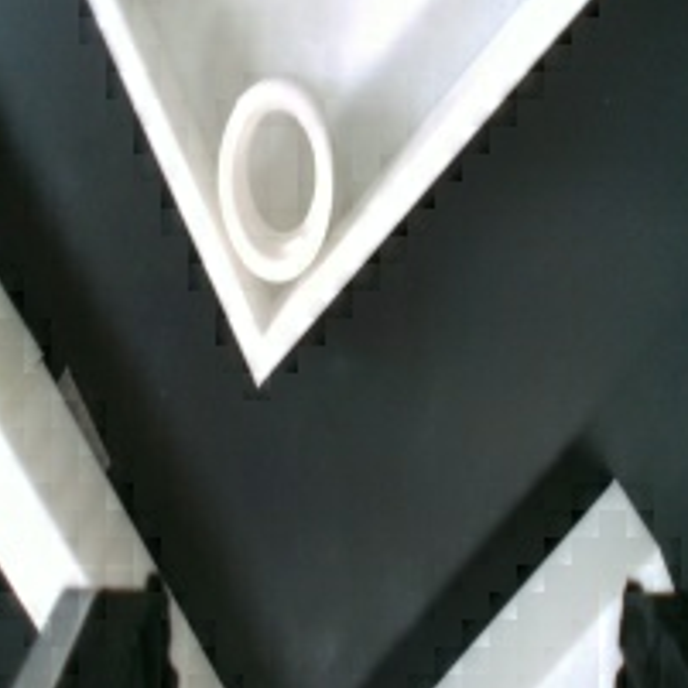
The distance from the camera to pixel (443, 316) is 19.1 cm.
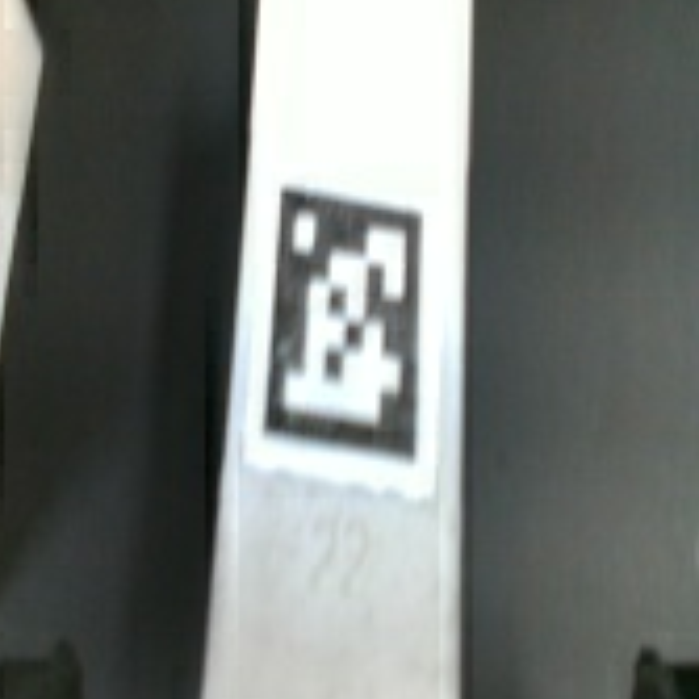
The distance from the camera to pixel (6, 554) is 10.6 cm.
